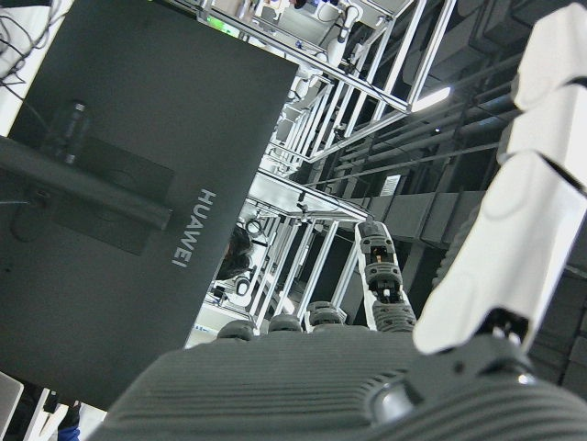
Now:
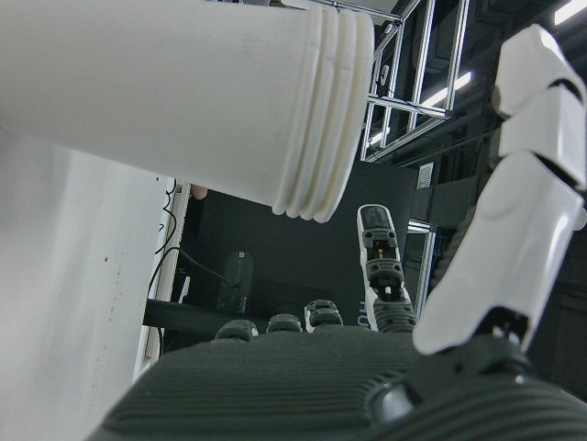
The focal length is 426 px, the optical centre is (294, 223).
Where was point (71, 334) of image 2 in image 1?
out of view
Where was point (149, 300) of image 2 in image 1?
out of view
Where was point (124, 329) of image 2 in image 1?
out of view
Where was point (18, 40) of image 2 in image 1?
out of view
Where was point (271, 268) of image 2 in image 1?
[110, 131]
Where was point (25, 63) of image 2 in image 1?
out of view
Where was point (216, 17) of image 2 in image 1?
out of view
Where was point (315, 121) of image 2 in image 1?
out of view
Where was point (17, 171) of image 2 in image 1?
out of view
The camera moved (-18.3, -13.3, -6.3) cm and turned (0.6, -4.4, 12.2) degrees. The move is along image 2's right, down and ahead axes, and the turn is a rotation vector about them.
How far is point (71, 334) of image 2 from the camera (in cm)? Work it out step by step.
In image 1: out of view, so can't triangulate
Depth ≈ 25.6 cm
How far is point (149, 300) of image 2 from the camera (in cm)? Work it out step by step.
In image 1: out of view, so can't triangulate
Depth ≈ 52.9 cm
